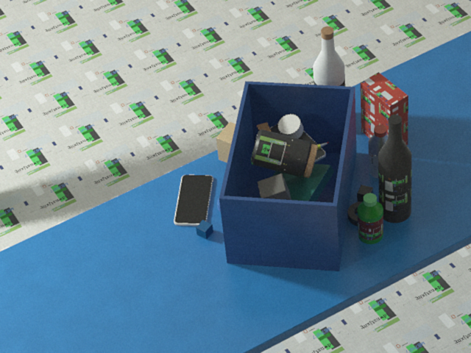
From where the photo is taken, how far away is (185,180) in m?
3.728

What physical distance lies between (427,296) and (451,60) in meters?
0.864

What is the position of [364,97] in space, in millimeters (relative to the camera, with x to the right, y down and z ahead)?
(311, -190, 3708)

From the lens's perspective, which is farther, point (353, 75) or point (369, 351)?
point (353, 75)

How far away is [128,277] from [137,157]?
1512 millimetres

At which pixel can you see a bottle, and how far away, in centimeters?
[395,174], 347.5 centimeters

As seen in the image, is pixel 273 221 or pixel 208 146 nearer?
pixel 273 221

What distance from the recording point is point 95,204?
4.888 metres

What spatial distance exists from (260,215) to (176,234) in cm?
29.3

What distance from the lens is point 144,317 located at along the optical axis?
3455 mm

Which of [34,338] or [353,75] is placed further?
[353,75]

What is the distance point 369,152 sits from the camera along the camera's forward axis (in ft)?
11.922

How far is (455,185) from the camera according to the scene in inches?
144.12

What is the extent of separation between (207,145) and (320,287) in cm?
161.8

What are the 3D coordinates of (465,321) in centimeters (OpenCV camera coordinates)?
(66.5, 42.0, 445.6)

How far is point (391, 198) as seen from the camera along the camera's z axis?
3534 mm

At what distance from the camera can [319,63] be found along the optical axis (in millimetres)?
3679

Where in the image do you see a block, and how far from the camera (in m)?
[204, 229], 3.586 m

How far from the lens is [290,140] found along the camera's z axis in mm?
3509
